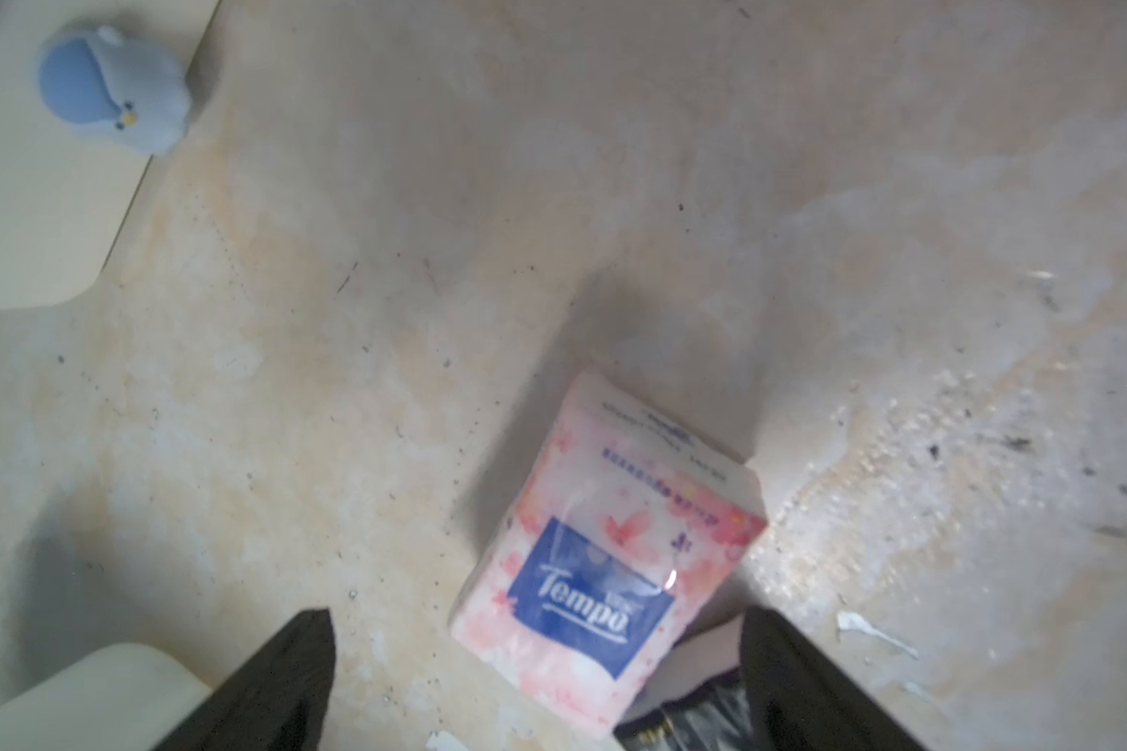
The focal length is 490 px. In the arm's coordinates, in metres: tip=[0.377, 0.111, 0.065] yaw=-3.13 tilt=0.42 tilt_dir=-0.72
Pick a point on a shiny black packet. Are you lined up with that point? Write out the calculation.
Shiny black packet: pixel (694, 749)
Going straight down, the gripper lands at: (552, 563)
Offset right in the image ~ 0.036 m
Offset up in the image ~ -0.045 m
Image right, in the arm's axes = (cos(yaw), sin(yaw)) = (cos(-3.13), sin(-3.13)) = (-1.000, -0.012)
Image up, in the arm's axes = (-sin(yaw), cos(yaw)) = (0.012, -1.000)
Move = offset right * image right + offset up * image up = 0.036 * (-1.000, -0.012) + (-0.045) * (0.012, -1.000) = (-0.037, 0.045) m
Goal = tip + move = (0.377, 0.111) + (-0.037, 0.045) = (0.340, 0.156) m
Distance to move = sqrt((-0.037)**2 + 0.045**2) = 0.058 m
Lined up (within 0.02 m)? 0.058 >= 0.02, so no
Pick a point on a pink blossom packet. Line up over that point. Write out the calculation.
Pink blossom packet: pixel (610, 561)
Going straight down, the gripper lands at: (552, 563)
Offset right in the image ~ 0.014 m
Offset up in the image ~ 0.003 m
Image right, in the arm's axes = (cos(yaw), sin(yaw)) = (cos(-3.13), sin(-3.13)) = (-1.000, -0.012)
Image up, in the arm's axes = (-sin(yaw), cos(yaw)) = (0.012, -1.000)
Move = offset right * image right + offset up * image up = 0.014 * (-1.000, -0.012) + 0.003 * (0.012, -1.000) = (-0.014, -0.003) m
Goal = tip + move = (0.377, 0.111) + (-0.014, -0.003) = (0.363, 0.108) m
Distance to move = sqrt((-0.014)**2 + (-0.003)**2) = 0.014 m
Lined up before the move (within 0.02 m)? 0.014 < 0.02, so yes
